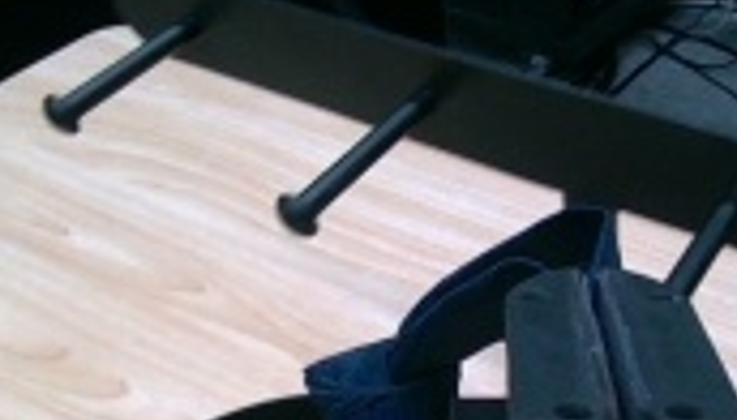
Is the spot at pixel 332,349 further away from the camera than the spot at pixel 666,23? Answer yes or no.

no

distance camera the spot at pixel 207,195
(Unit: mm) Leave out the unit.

513

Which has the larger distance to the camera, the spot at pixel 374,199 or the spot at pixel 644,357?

spot at pixel 374,199

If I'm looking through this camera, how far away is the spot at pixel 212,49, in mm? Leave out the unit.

225

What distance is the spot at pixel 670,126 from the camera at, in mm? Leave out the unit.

154

